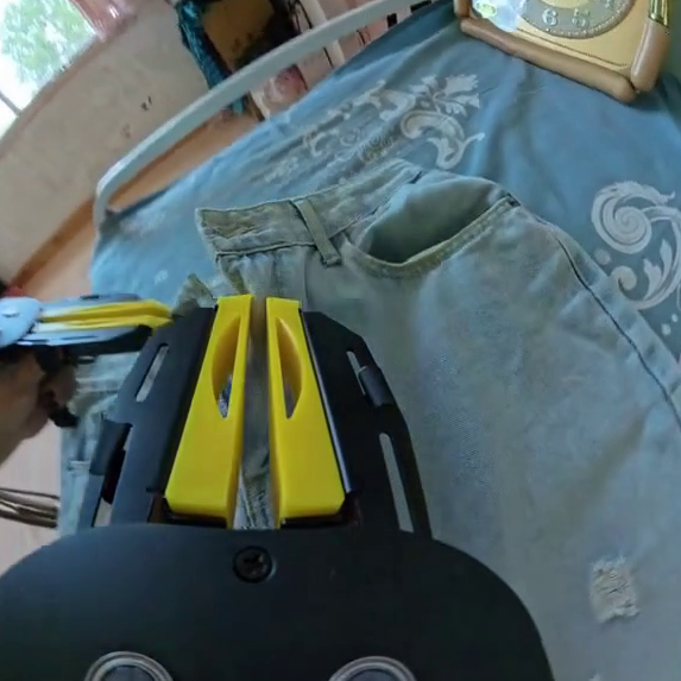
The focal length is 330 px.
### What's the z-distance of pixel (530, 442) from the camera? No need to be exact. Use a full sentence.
Pixel (530, 442) is at a depth of 0.20 m.

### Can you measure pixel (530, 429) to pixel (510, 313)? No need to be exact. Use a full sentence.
The vector from pixel (530, 429) to pixel (510, 313) has a length of 0.08 m.

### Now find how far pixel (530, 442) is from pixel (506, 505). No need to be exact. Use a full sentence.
In the real scene, pixel (506, 505) and pixel (530, 442) are separated by 0.04 m, point to point.

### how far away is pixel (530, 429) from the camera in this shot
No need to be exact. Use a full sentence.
As far as I can tell, pixel (530, 429) is 0.21 m from the camera.

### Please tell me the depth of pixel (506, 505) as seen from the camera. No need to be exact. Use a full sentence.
The camera sees pixel (506, 505) at a depth of 0.19 m.

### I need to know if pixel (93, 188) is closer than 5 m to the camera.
Yes.

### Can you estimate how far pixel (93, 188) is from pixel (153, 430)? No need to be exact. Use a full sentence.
A straight line from pixel (153, 430) to pixel (93, 188) would be 3.09 m long.

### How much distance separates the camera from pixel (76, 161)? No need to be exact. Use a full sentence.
Pixel (76, 161) has a depth from the camera of 1.84 m.

